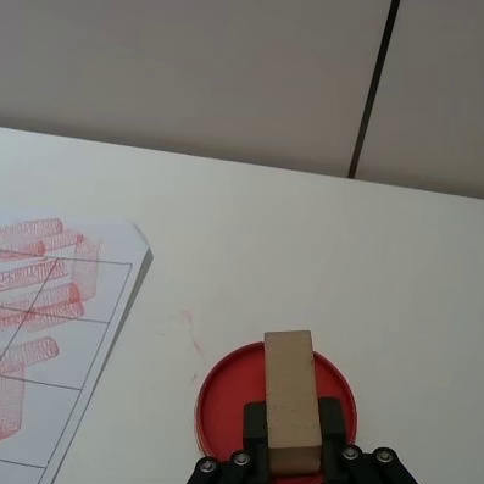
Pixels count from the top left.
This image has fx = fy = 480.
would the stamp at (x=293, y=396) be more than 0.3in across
yes
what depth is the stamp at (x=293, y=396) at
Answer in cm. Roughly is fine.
17cm or so.
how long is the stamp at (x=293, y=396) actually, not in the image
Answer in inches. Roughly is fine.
About 2in, I think.
